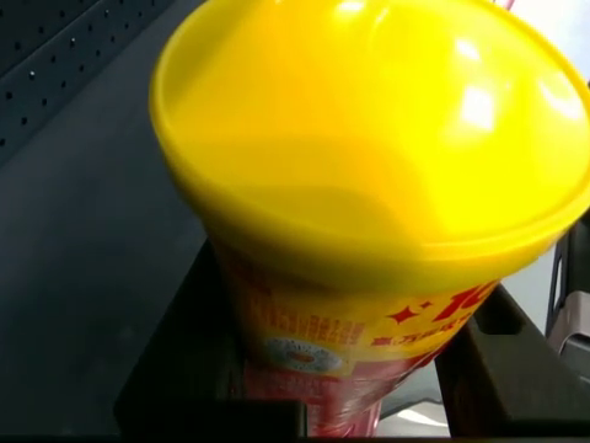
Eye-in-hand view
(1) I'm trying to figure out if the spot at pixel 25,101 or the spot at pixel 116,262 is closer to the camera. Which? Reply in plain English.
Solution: I'd say the spot at pixel 116,262.
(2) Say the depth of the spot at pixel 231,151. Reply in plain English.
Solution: Its depth is about 5.5 cm.
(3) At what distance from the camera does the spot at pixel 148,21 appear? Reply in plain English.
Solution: Estimated at 44.8 cm.
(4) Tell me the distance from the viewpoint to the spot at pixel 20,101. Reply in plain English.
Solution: It's 32.1 cm away.
